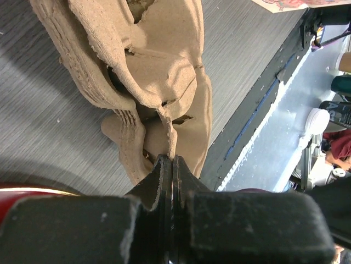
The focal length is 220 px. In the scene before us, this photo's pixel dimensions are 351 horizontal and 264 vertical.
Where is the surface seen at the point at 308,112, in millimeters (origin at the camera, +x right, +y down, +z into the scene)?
(458, -71, 738)

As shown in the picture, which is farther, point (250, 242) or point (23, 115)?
point (23, 115)

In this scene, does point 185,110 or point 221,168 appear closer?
point 185,110

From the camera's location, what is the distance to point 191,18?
0.15 meters

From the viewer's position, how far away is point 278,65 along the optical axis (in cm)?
46.5

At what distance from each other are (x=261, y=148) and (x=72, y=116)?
456 millimetres

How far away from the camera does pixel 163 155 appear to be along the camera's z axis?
142 mm

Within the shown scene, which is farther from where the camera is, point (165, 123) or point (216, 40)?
point (216, 40)

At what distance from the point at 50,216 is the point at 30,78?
0.555 ft

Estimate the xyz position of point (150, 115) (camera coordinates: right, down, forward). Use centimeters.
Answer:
(-1.9, -1.3, 15.7)

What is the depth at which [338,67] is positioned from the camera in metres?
0.81

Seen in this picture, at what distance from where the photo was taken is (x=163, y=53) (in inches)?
5.72

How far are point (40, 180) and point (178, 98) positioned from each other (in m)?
0.15

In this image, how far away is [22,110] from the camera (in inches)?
6.51

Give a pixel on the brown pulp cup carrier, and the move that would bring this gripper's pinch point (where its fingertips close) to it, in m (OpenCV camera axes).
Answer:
(159, 83), offset (-0.007, -0.049, -0.015)

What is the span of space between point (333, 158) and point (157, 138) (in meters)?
2.56

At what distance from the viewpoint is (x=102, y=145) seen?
0.22m

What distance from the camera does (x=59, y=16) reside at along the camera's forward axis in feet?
0.35
